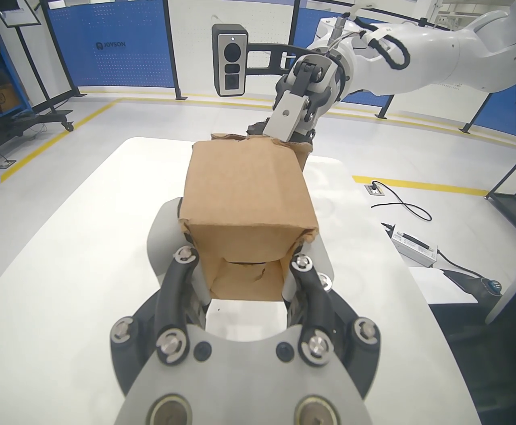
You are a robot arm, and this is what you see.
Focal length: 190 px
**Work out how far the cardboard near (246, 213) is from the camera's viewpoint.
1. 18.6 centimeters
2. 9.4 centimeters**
2

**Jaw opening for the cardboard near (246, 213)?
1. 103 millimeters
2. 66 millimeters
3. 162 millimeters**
2

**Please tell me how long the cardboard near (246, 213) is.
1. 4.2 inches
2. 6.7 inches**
1

